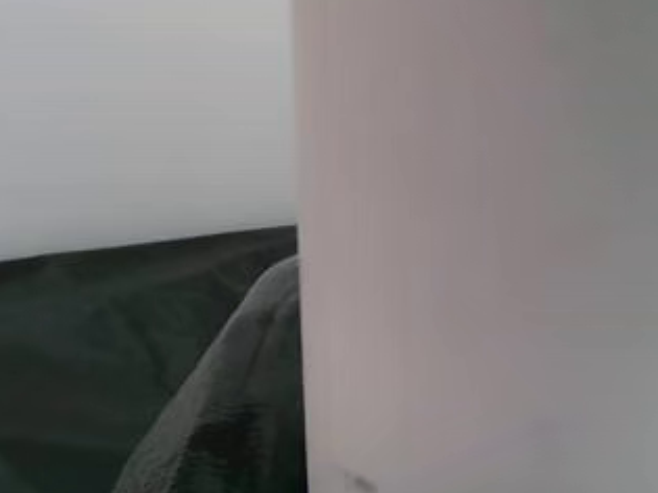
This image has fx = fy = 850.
Let me know the depth of the surface at (x=372, y=134). Roughly is fine.
It's about 61 millimeters away.

distance from camera to the surface at (x=454, y=128)? Roughly is fine.
Around 57 millimeters.

Distance of the surface at (x=598, y=151) from the lens? Roughly is fine.
Close to 54 millimeters.

How far away does the surface at (x=235, y=485) sit from the point where this was shot? Roughly is fine.
That's 61 millimeters.

Could you estimate how far the surface at (x=485, y=487) is from the camera? Roughly is fine.
Approximately 55 millimeters.

Can you tell how far the surface at (x=385, y=136) is from the camera? Roughly is fine.
60 millimeters from the camera.

